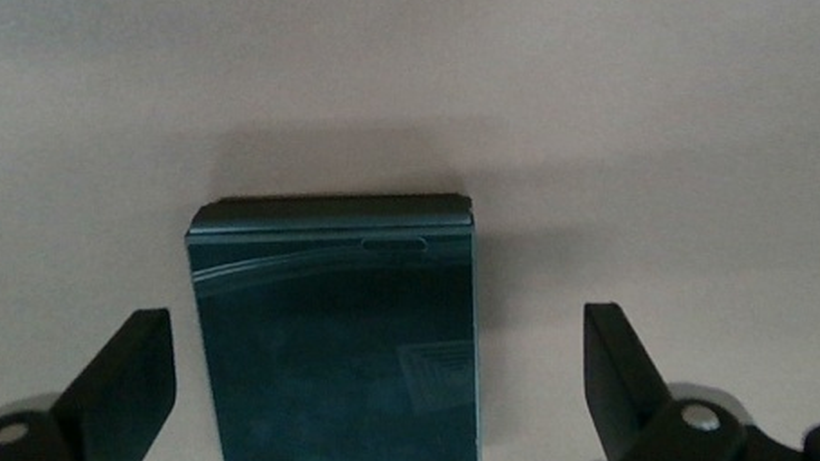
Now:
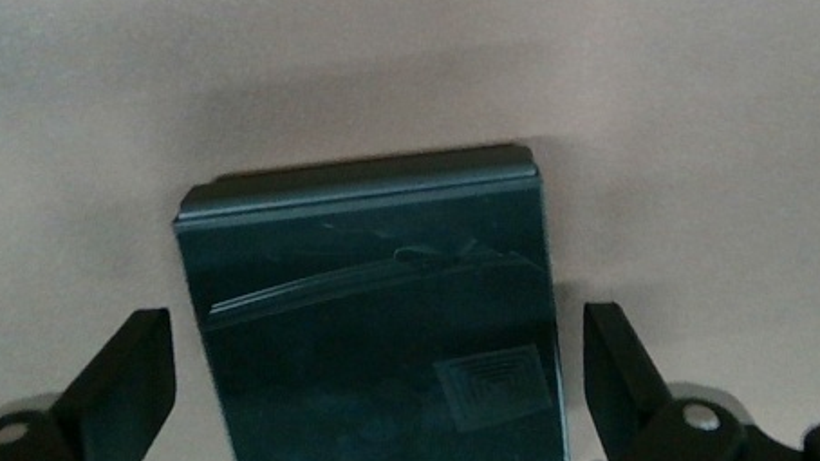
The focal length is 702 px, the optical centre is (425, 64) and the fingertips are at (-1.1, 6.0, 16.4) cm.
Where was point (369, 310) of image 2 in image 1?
[337, 313]
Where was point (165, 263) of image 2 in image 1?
[172, 263]
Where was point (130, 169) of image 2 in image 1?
[149, 185]
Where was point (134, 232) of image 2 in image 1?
[147, 235]
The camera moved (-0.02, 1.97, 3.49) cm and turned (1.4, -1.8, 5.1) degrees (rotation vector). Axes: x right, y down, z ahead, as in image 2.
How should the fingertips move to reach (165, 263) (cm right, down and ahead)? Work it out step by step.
Same point in image 1: (172, 263)
Lens distortion: small
With the camera's turn undone = (172, 263) rotated by (-1.4, 1.8, -5.1) degrees = (214, 300)
Parallax in x = 214 - 165 = 49 px
Pixels from centre = 214 - 425 = -211 px
Depth = (focal length × move right - pixels from centre × move ahead) / parallax = (702 × (-0.02) - (-211) × 3.49) / 49 = (-14.04 - (-736.39)) / 49 = 722.35 / 49 = 14.7 cm
Right of the camera = (x - centre x) × depth / focal length = (165 - 425) × 14.7 / 702 = -5.4 cm
Down from the camera = (y - centre y) × depth / focal length = (263 - 64) × 14.7 / 702 = 4.2 cm
Offset = (right, down, depth) - fingertips = (-5.4, 4.2, 14.7) - (-1.1, 6.0, 16.4) = (-4.3, -1.8, -1.7) cm
Between the fingers? no
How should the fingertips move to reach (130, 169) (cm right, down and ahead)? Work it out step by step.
Same point in image 1: (149, 185)
Lens distortion: small
With the camera's turn undone = (149, 185) rotated by (-1.4, 1.8, -5.1) degrees = (185, 224)
Parallax in x = 185 - 130 = 55 px
Pixels from centre = 185 - 425 = -240 px
Depth = (focal length × move right - pixels from centre × move ahead) / parallax = (702 × (-0.02) - (-240) × 3.49) / 55 = (-14.04 - (-837.6)) / 55 = 823.56 / 55 = 15.0 cm
Right of the camera = (x - centre x) × depth / focal length = (130 - 425) × 15.0 / 702 = -6.3 cm
Down from the camera = (y - centre y) × depth / focal length = (169 - 64) × 15.0 / 702 = 2.2 cm
Offset = (right, down, depth) - fingertips = (-6.3, 2.2, 15.0) - (-1.1, 6.0, 16.4) = (-5.2, -3.8, -1.4) cm
Between the fingers? no
